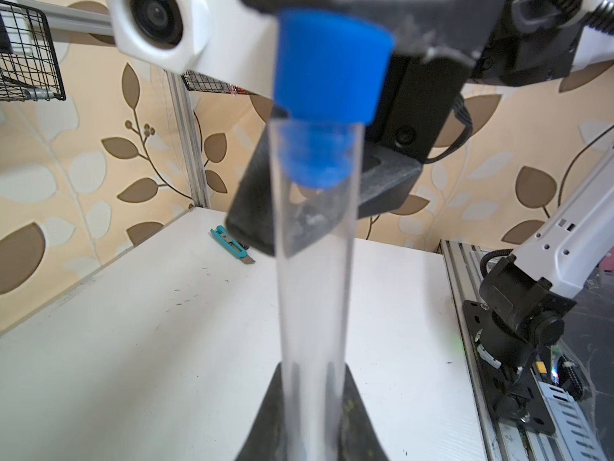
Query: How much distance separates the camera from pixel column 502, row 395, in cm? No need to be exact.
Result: About 33 centimetres.
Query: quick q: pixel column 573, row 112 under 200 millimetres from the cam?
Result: No.
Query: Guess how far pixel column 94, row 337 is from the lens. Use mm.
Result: About 411 millimetres.
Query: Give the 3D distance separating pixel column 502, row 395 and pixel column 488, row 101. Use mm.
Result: About 489 millimetres.
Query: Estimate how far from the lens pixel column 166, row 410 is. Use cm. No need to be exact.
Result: About 33 centimetres.
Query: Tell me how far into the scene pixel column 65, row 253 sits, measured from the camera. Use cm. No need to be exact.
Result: About 50 centimetres.
